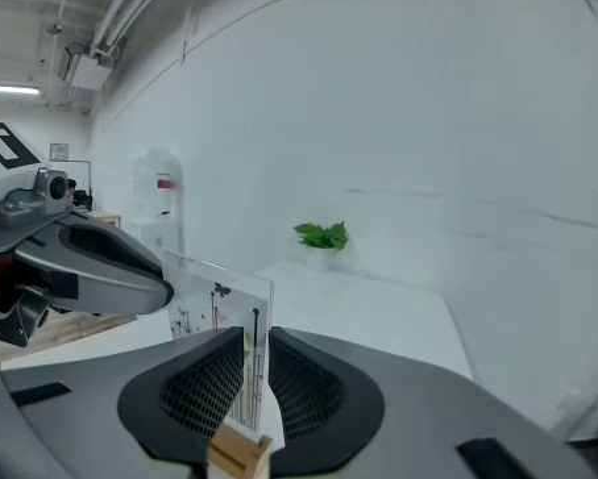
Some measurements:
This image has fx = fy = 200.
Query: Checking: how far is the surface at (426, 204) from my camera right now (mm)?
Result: 606mm
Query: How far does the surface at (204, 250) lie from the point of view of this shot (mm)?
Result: 1103mm
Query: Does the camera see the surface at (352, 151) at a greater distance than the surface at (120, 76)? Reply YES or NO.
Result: NO
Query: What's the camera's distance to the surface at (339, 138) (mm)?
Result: 690mm
